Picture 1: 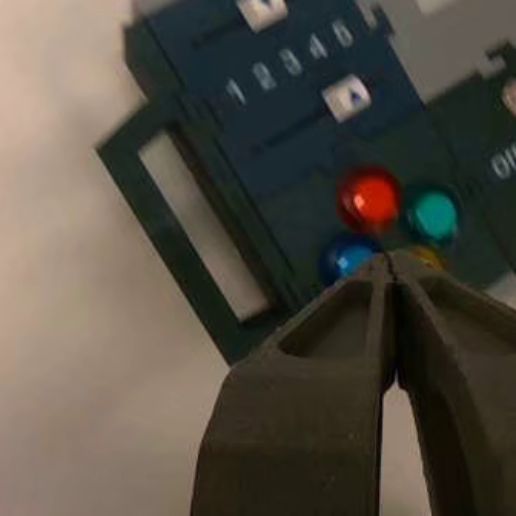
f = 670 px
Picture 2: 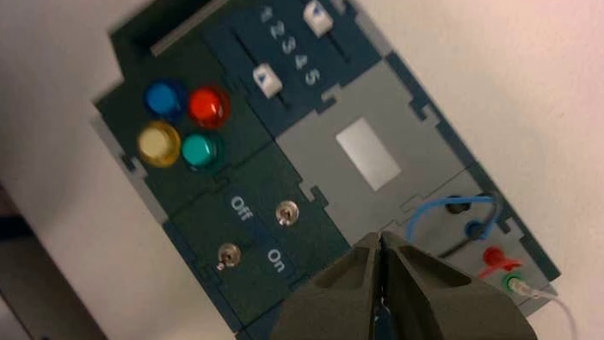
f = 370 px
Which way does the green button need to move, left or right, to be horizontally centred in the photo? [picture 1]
Left
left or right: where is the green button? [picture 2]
Left
